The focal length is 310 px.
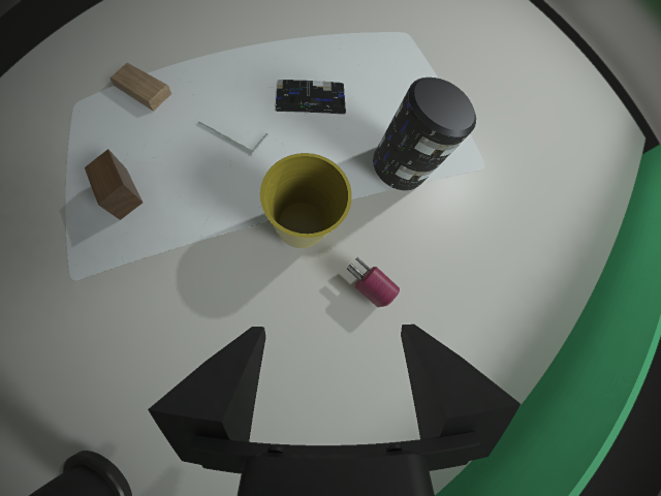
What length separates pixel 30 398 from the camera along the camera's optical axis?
21.8cm

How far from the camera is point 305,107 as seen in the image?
1.140 feet

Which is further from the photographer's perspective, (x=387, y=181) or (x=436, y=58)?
(x=436, y=58)

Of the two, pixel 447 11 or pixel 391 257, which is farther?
pixel 447 11

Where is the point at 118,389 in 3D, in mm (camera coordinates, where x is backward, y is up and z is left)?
(-247, -147, 221)

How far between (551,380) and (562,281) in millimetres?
145

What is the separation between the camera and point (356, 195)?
33.1cm

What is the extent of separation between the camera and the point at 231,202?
1.016ft

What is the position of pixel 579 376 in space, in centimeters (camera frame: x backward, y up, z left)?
(-29.6, -17.3, -33.5)

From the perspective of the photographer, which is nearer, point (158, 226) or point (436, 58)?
point (158, 226)

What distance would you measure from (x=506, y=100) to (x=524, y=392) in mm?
438

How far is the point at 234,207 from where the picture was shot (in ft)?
1.013

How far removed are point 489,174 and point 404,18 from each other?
319 millimetres

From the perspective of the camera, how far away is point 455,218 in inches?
13.54

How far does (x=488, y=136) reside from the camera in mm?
384

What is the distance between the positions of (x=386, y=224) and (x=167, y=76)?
0.348 m

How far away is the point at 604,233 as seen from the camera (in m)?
0.390
